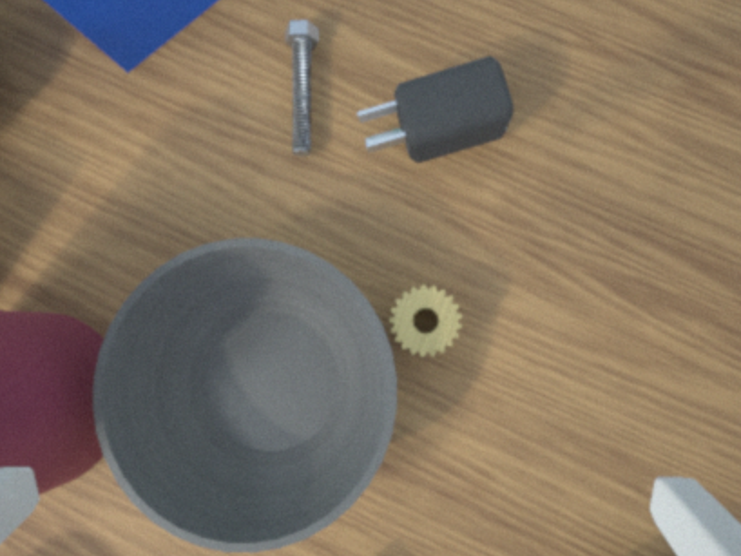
To center the gripper on the plug near 446,111, go left or right? Answer: Right
how far left or right do the fingers have to go to be in line with the bolt near 303,82
(Unit: mm) Answer: 30 mm left
Is the bowl near 245,395 positioned less than 95 mm from the arm's fingertips? Answer yes or no. Answer: No
Specify the displacement of the fingertips to the gear near 442,310, resolved along the gripper's left-right, up-down and forward-back axes. (Unit: mm) Answer: 26 mm right / 2 mm up / 96 mm forward
How far ahead of your fingertips is the plug near 446,111, counting only the way the gripper faces? (Unit: mm) Answer: Roughly 114 mm
whats the distance gripper tips -> the spot at pixel 105,294
(Unit: mm) Answer: Roughly 170 mm
sideways and vertical correction to aim the gripper at the spot at pixel 312,267? (Unit: mm) Answer: 21 mm left / 19 mm up
How far past the fingertips, in the pointing direction, is the bolt near 303,82? (Unit: mm) Answer: Roughly 142 mm
